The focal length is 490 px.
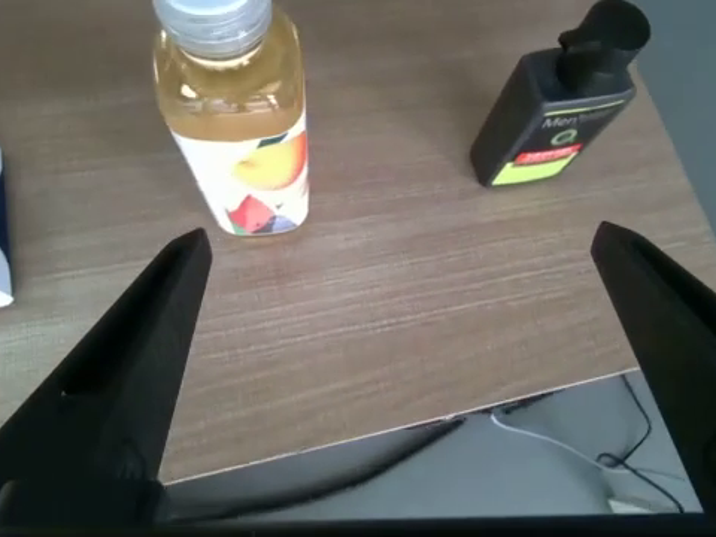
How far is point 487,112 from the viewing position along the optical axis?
385mm

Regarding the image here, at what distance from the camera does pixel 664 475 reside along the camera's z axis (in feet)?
3.091

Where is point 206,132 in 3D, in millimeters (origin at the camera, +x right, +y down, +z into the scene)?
(-67, -61, 215)

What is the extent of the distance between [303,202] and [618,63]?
19.1 cm

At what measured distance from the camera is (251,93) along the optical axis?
20.3cm

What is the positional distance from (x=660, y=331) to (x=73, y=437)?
104 mm

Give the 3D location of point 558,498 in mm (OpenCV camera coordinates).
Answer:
(379, 436, 913)

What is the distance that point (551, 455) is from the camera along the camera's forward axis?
937 millimetres

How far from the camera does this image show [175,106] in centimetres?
20.8

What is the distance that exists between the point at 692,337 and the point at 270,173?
20.5 centimetres

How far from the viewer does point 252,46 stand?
7.50 inches

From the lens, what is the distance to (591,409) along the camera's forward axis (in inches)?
37.95

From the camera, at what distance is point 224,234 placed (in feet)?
1.090

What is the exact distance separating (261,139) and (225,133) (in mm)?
16

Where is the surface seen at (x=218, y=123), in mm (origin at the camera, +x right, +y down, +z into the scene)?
(-60, -63, 211)

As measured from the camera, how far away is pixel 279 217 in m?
0.303

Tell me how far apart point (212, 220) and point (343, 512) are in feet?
2.286
